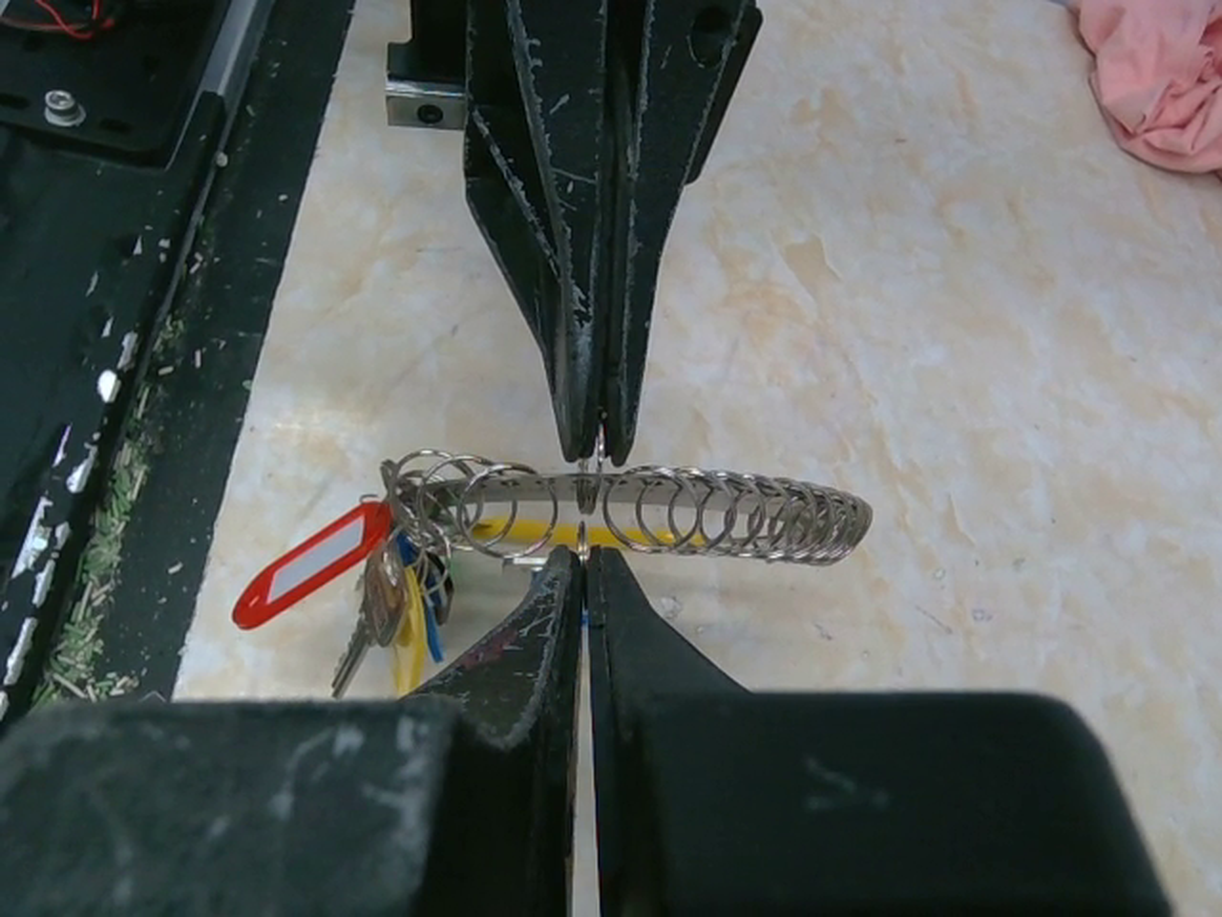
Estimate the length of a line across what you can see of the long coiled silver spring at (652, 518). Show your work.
Actual size ≈ 12.5 cm
Edge pixels: (387, 500), (866, 534)
Size in the image = √((866 - 387)² + (534 - 500)²) = 480 px
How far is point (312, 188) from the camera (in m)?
0.318
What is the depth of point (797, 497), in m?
0.180
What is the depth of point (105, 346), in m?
0.264
